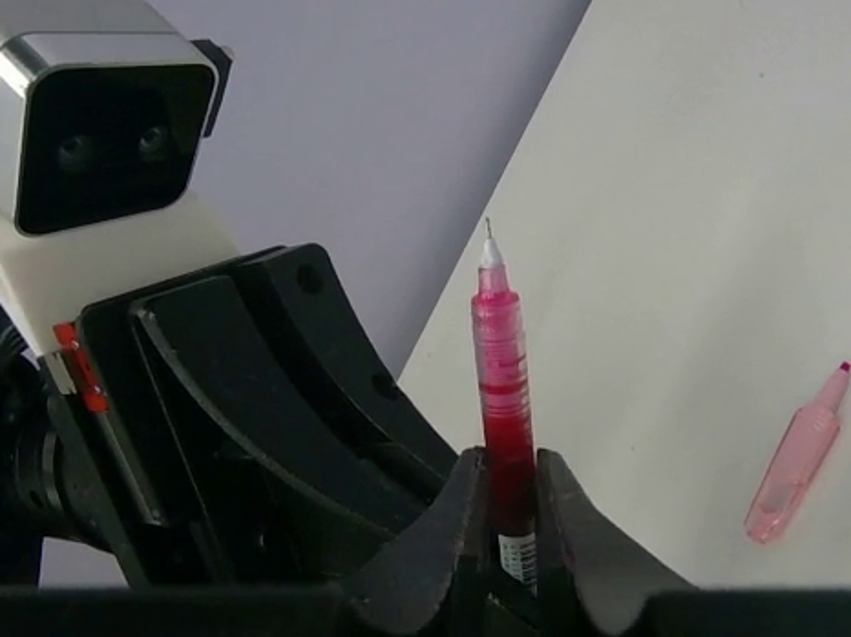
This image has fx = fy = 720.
The gap from the gripper tips to the pink cap at pixel (793, 473) is around 31.1 cm.
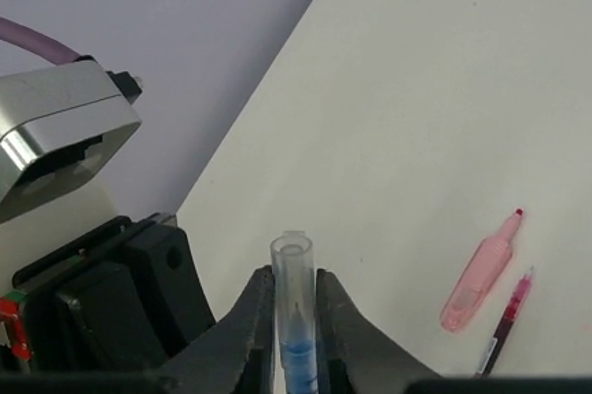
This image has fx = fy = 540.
The gap from the gripper tips to the red pen at pixel (506, 319) is around 31.8 cm.
